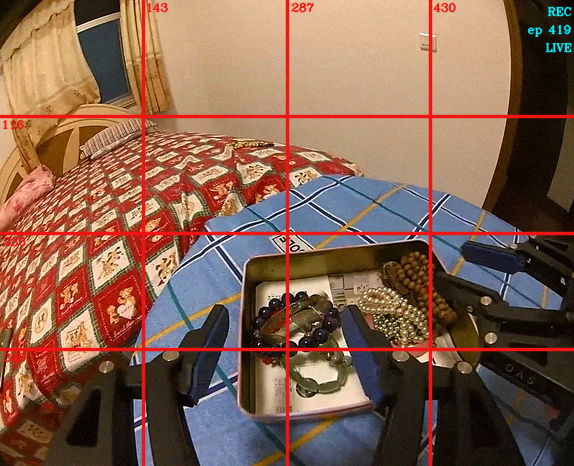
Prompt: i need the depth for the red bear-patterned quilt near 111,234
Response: ~35.2 cm

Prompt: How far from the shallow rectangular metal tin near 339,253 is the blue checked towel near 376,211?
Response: ~13.7 cm

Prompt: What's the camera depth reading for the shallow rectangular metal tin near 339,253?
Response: ~22.8 cm

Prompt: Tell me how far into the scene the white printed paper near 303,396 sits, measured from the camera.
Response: ~15.4 cm

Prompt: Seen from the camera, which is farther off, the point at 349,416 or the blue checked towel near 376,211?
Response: The blue checked towel near 376,211

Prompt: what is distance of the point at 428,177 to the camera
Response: ~109.5 cm

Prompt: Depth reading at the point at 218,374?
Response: ~17.0 cm

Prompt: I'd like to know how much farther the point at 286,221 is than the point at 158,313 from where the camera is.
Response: ~9.8 cm

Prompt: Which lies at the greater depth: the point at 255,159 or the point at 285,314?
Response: The point at 255,159

